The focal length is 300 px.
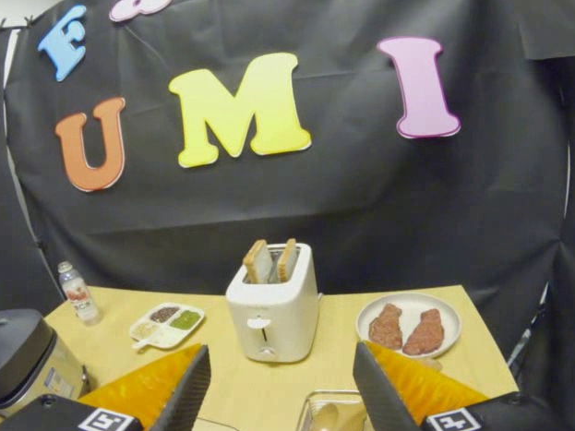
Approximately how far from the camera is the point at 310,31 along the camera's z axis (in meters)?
0.641

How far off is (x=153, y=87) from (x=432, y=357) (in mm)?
973

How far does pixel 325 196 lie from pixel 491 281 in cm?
58.3

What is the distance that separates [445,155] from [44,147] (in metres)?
1.213

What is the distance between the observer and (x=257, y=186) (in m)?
0.761

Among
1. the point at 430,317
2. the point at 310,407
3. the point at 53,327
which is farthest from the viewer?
the point at 53,327

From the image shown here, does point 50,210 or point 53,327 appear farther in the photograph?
point 50,210

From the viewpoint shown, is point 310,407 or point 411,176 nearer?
point 310,407

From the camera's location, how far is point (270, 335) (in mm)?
443

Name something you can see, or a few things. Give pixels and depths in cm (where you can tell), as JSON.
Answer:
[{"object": "rice cooker", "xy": [10, 357]}, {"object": "toaster", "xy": [273, 311], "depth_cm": 43.0}]

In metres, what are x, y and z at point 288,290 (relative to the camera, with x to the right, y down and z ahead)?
(0.002, 0.131, 0.448)

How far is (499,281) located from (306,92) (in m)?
0.818

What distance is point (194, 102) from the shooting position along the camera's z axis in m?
0.725

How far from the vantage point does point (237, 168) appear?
755mm

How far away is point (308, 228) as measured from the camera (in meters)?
0.767

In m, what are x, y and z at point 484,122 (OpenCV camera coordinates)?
(0.512, -0.284, 0.617)

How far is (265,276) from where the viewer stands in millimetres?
525

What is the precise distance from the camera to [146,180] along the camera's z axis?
2.585 ft
